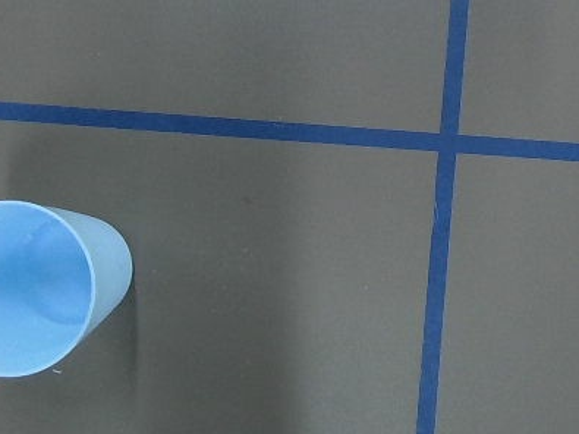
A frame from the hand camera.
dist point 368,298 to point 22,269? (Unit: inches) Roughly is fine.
The segment joining point 368,298 and point 22,269 has a length of 7 in.
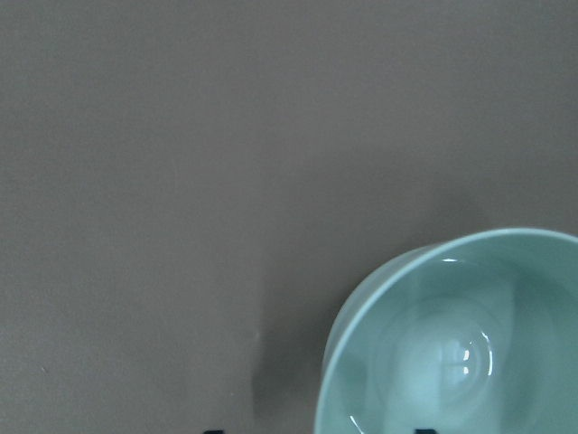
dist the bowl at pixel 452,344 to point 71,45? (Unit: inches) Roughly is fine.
The segment joining the bowl at pixel 452,344 and point 71,45 has a length of 7 in.
